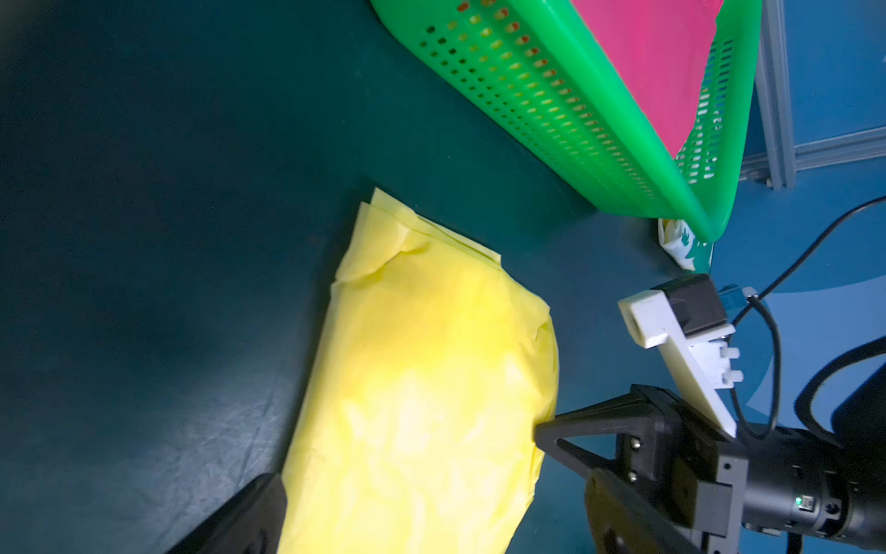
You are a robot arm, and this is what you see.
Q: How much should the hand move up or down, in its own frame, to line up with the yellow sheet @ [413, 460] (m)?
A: 0.070 meters down
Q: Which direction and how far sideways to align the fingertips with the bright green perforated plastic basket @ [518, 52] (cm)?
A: 3.5 centimeters right
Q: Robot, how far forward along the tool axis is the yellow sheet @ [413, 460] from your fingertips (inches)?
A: Approximately 2.0 inches
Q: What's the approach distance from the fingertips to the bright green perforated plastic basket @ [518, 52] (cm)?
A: Approximately 10.5 centimeters
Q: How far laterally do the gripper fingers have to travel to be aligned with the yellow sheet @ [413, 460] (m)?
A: 0.014 meters left
